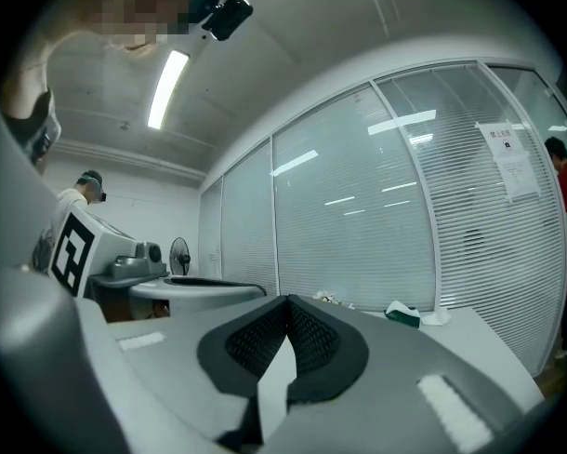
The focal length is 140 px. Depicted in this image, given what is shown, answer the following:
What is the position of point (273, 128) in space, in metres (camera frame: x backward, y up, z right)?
(-1.255, 0.996, -0.106)

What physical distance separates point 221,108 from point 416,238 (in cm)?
286.5

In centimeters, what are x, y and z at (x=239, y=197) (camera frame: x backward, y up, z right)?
(-156.2, 33.6, -50.9)

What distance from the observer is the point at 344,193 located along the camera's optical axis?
2.608 ft

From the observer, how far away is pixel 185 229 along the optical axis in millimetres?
2347

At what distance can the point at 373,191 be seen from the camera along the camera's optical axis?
68.3cm

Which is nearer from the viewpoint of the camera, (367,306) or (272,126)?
(367,306)

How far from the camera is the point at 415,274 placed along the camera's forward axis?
1.674 feet

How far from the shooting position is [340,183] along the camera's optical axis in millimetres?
814

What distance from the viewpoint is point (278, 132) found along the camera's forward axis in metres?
1.228

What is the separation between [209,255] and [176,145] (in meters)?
2.270

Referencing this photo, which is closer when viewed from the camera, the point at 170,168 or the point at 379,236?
the point at 379,236

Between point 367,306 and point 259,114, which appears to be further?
point 259,114

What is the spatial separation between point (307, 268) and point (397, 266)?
0.550 metres

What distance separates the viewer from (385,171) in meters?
0.639

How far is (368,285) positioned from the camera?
0.665 metres

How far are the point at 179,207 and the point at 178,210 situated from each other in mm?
66
